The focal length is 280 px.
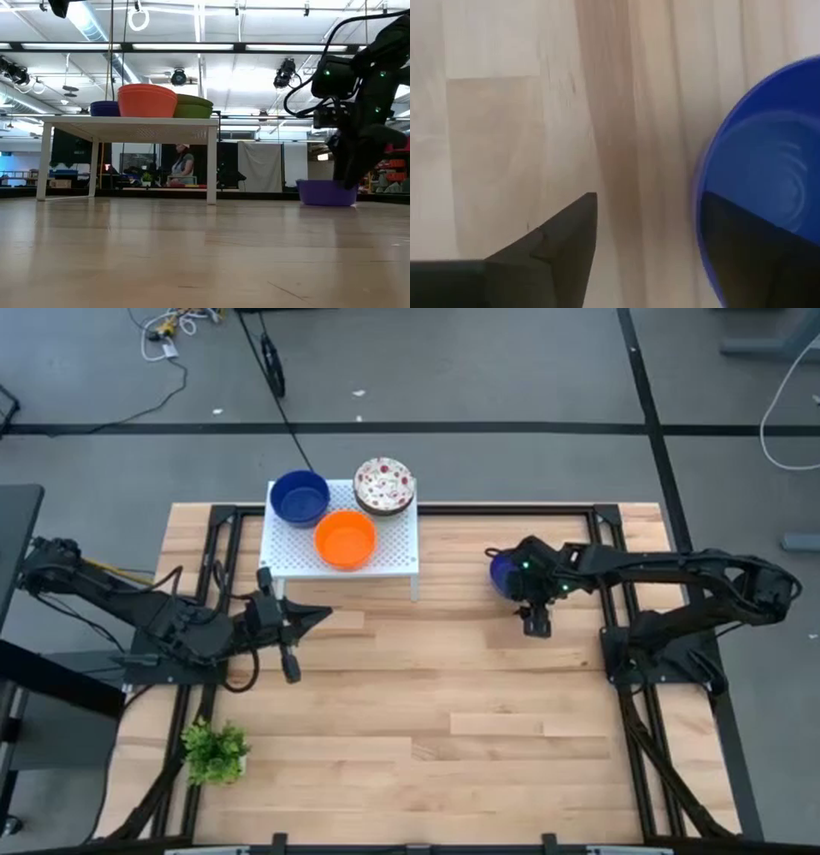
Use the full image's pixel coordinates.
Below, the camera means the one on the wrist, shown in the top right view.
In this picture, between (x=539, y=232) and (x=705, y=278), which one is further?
(x=705, y=278)

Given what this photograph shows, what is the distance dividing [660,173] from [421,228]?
122mm

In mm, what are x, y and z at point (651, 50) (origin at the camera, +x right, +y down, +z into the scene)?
(19, -54, 145)

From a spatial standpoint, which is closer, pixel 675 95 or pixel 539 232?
pixel 539 232

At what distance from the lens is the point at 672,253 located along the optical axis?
145 millimetres

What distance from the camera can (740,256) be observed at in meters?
0.075

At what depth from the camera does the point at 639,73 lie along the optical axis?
0.476 ft

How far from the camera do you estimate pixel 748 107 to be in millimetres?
123

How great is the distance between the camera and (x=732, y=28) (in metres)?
0.148

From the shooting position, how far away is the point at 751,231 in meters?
0.072

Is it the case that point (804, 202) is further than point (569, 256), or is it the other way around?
point (804, 202)

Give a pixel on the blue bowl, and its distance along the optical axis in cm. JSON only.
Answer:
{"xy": [785, 166], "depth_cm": 13.5}

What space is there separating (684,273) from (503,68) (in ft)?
0.462

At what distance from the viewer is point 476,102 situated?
141mm

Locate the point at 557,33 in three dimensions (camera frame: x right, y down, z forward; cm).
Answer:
(-2.9, -6.1, 14.3)

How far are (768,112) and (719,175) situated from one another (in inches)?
1.48

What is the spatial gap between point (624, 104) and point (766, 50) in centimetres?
8.4

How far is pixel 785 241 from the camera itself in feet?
0.217
